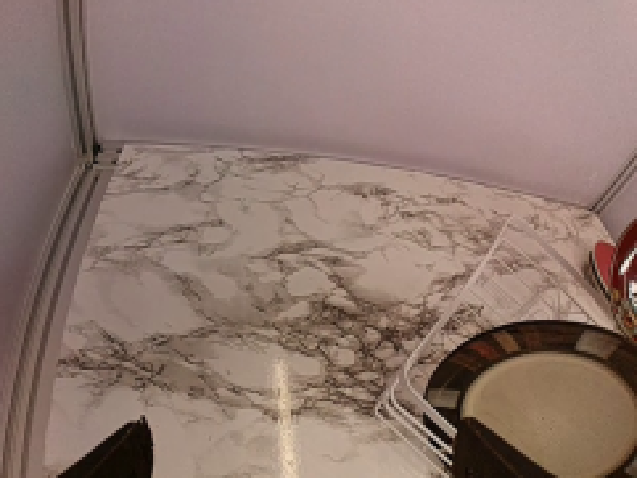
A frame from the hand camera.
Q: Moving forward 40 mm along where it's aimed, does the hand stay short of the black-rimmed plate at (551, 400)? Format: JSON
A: {"result": true}
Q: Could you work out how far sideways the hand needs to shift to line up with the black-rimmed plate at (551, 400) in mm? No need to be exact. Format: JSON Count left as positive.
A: {"left_mm": -189}
